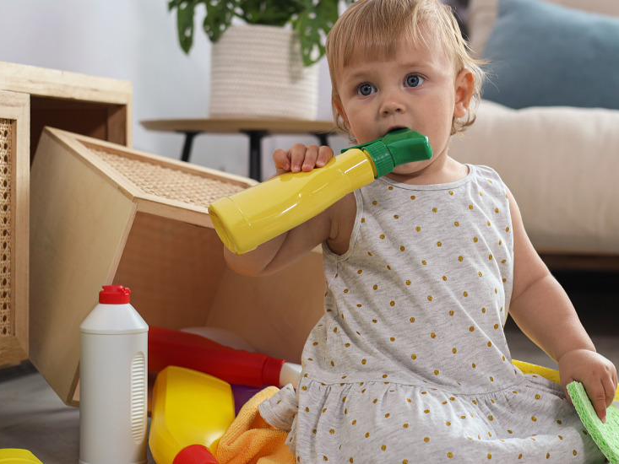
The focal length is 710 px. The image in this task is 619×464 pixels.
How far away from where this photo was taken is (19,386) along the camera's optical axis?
1029 mm

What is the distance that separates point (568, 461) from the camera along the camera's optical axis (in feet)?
2.00

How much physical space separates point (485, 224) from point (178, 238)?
0.61m

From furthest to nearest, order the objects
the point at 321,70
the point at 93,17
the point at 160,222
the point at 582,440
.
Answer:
the point at 321,70, the point at 93,17, the point at 160,222, the point at 582,440

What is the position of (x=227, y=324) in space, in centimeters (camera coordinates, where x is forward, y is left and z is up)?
(115, 13, -15)

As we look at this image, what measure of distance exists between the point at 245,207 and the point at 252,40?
1.02 metres

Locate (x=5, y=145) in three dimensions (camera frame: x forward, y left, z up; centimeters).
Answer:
(82, 34, 10)

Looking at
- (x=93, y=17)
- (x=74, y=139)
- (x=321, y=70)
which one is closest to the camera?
(x=74, y=139)

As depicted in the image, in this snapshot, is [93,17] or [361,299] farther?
[93,17]

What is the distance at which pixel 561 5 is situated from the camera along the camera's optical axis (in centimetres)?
182

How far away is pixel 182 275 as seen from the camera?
1.18 m

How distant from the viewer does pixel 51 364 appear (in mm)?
842

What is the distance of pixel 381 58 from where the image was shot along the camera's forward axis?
0.64 m

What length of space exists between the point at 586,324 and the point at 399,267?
990 millimetres

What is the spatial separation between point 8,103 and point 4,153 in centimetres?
6

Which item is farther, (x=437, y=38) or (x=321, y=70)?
(x=321, y=70)

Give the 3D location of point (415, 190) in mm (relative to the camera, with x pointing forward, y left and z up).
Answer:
(680, -101, 40)

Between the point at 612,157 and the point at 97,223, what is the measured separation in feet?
2.86

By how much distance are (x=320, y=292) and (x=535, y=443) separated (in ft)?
1.28

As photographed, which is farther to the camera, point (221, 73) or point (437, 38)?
point (221, 73)

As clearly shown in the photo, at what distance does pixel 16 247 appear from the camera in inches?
32.6

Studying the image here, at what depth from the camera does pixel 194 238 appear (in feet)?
3.90

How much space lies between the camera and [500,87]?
5.42 ft
